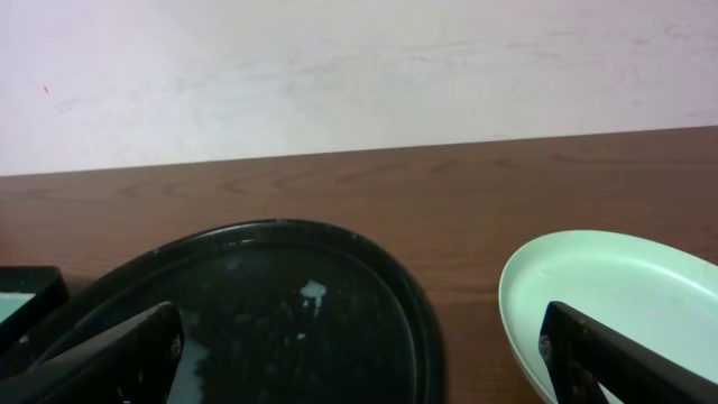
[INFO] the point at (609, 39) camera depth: 466 millimetres
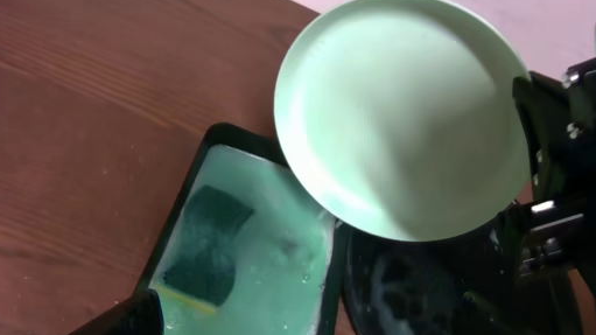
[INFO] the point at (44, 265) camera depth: 344 millimetres
